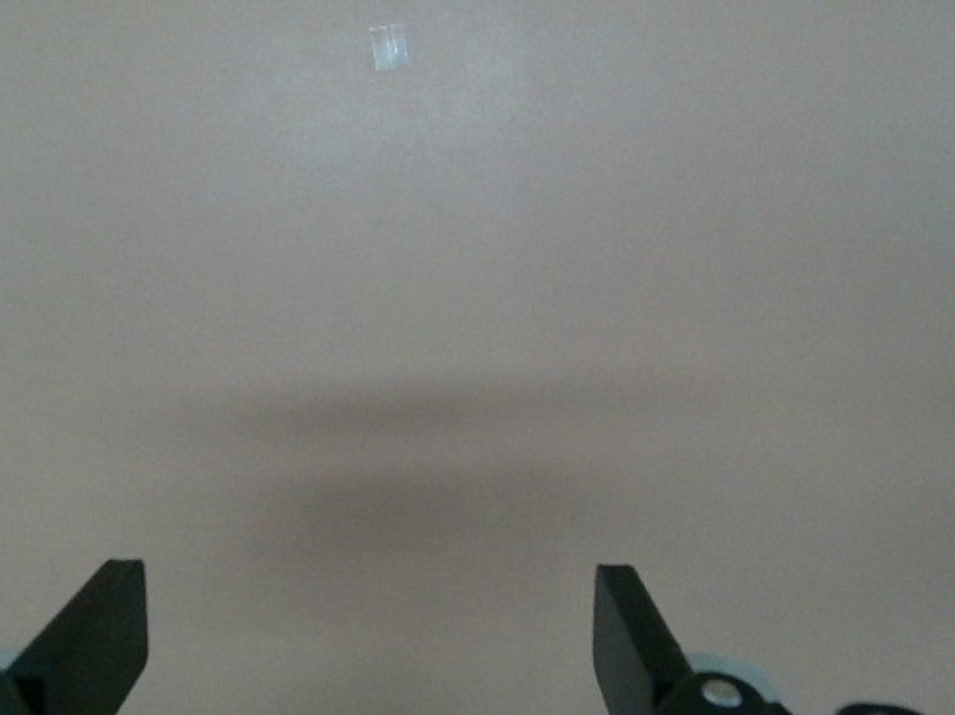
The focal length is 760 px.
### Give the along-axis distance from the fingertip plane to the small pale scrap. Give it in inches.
15.1

